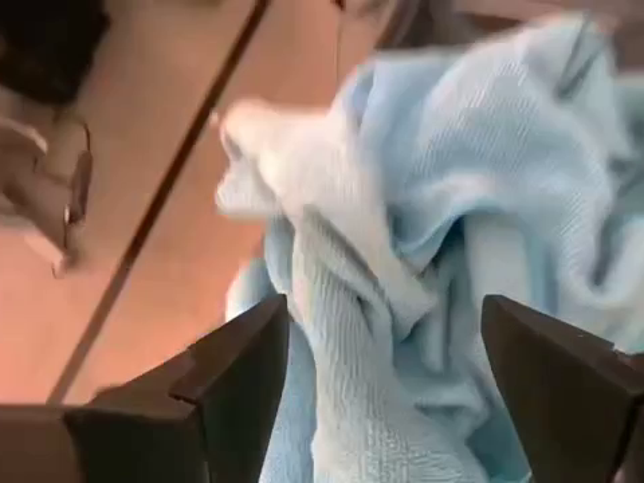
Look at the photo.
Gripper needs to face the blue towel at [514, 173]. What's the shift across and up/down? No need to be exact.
Right: 2 inches; up: 1 inch.

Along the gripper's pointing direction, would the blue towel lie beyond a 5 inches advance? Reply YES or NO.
NO.

